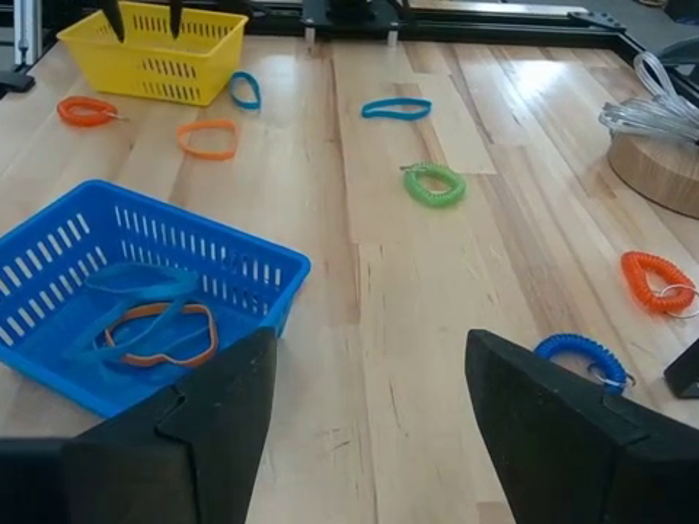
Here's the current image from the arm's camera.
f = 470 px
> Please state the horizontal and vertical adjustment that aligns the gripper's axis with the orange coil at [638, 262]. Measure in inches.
Move 8.1 in right and 2.4 in down.
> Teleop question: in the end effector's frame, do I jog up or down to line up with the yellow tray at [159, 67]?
Move the gripper up.
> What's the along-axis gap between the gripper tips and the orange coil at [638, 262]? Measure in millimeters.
Around 217 mm forward.
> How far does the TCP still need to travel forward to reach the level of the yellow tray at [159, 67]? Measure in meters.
0.385 m forward.
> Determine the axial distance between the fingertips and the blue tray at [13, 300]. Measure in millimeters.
Around 134 mm to go.
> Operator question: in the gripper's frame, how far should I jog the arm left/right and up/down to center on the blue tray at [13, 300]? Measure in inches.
Move 7.3 in left and 2.0 in down.
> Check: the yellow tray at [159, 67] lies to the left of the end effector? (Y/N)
Y.
